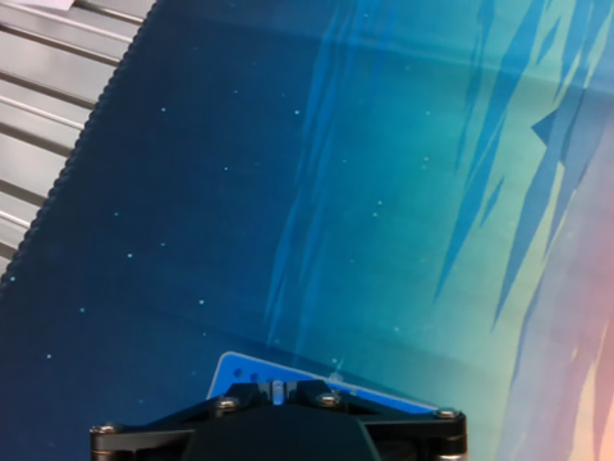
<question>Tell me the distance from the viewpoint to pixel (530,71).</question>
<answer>Looks like 39.8 cm.</answer>
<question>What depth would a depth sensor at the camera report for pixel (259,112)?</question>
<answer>I'd say 40.4 cm.</answer>
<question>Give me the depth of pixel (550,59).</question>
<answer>The depth is 40.1 cm.</answer>
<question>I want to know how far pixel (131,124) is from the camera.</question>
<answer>It's 41.0 cm away.</answer>
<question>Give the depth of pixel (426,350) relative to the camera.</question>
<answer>Roughly 33.1 cm from the viewpoint.</answer>
